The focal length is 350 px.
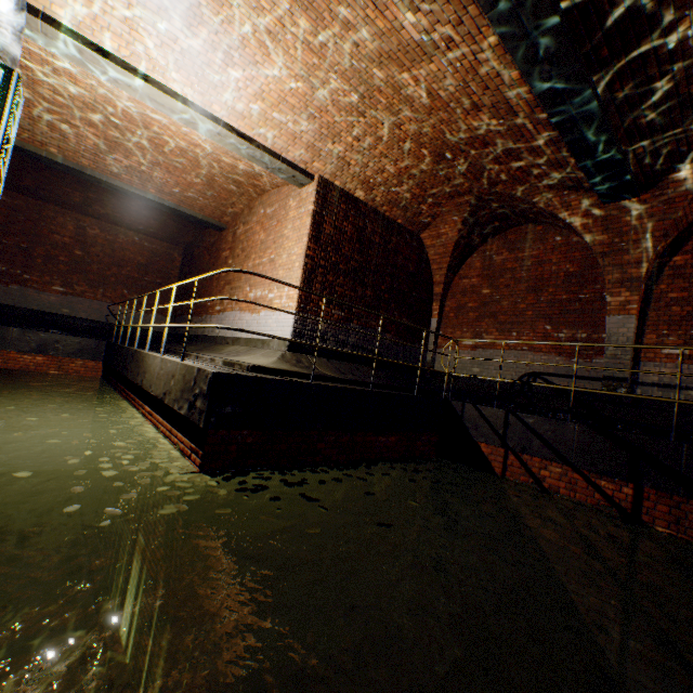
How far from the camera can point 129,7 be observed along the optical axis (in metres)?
4.68

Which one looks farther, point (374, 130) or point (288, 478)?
point (374, 130)

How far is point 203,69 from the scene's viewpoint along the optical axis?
18.0ft

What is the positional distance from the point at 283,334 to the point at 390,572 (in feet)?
16.8

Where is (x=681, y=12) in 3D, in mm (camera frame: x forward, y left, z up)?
(3744, -3621, 3610)

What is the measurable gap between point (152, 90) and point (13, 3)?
1.70 metres

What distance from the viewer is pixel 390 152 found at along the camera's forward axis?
7004 mm

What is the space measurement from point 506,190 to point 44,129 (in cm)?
1050

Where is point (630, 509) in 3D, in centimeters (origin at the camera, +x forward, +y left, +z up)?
(495, -406, -233)

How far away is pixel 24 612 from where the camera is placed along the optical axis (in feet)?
19.9

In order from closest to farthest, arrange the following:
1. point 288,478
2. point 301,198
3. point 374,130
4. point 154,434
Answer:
1. point 288,478
2. point 154,434
3. point 374,130
4. point 301,198

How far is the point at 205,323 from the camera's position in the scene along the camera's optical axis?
37.9ft

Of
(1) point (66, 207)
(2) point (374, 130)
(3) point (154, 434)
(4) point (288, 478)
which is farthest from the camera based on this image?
(1) point (66, 207)

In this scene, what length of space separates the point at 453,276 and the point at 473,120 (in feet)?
16.6

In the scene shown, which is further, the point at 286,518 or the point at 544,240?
the point at 544,240

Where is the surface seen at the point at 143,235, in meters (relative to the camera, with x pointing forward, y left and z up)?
(14.22, 8.33, 4.55)

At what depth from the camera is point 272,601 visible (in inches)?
190

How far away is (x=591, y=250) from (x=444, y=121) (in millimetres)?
4623

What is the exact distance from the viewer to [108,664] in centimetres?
487

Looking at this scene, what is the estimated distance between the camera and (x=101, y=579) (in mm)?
6387

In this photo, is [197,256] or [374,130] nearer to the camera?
[374,130]

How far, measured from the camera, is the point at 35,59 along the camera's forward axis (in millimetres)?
5945

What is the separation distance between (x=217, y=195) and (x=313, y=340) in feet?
18.6
